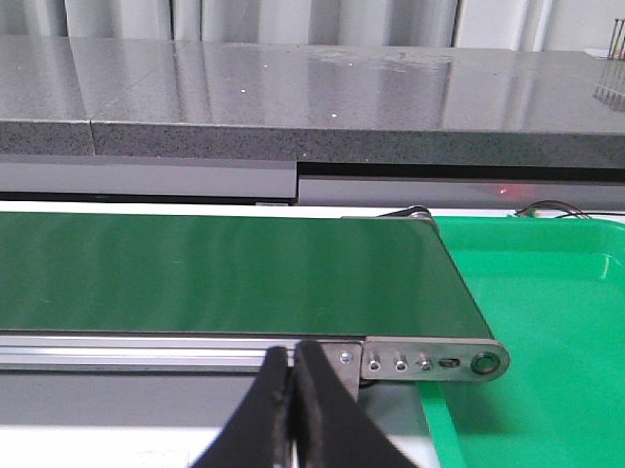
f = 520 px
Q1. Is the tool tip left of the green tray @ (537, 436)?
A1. yes

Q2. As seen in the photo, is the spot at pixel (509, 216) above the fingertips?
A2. yes

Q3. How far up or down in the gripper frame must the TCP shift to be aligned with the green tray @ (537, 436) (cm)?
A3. down: 15.1 cm

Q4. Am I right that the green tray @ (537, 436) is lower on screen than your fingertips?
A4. yes

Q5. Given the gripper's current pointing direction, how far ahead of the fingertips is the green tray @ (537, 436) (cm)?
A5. around 15.9 cm

